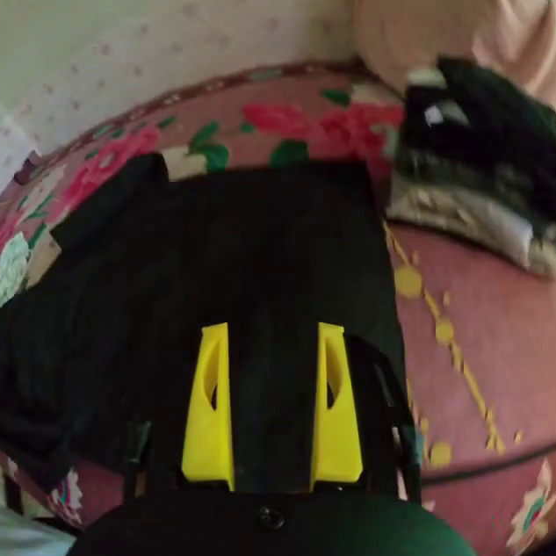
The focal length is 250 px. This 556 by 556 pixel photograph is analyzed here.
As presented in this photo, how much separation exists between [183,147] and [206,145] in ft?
0.320

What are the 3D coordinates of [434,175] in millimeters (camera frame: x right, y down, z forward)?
(251, -178, 349)

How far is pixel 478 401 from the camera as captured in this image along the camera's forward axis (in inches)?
9.90

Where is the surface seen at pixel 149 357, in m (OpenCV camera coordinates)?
(-0.200, 0.115, 0.336)

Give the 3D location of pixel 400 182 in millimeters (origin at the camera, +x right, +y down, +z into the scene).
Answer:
(216, -179, 406)

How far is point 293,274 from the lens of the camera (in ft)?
1.210

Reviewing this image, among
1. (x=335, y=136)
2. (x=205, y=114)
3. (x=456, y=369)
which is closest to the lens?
(x=456, y=369)

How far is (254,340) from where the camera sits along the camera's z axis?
0.312m

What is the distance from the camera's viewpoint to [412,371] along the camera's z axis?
290 millimetres

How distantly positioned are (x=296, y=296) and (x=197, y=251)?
0.203 metres

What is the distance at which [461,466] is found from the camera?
209mm

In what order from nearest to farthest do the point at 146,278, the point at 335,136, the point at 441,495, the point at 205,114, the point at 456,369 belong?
the point at 441,495
the point at 456,369
the point at 146,278
the point at 335,136
the point at 205,114

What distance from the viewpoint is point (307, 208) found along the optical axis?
17.66 inches

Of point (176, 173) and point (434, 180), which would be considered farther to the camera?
point (176, 173)

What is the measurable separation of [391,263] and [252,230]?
0.239 metres

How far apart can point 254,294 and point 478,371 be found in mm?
355

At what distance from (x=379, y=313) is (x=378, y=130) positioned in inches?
24.13

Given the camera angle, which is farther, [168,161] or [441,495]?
[168,161]

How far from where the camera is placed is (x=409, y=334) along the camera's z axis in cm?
32.2

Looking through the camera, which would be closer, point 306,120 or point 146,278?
point 146,278

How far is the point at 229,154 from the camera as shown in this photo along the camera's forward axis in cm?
65.4

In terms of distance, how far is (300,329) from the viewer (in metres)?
0.315

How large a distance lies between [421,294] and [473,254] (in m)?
0.161
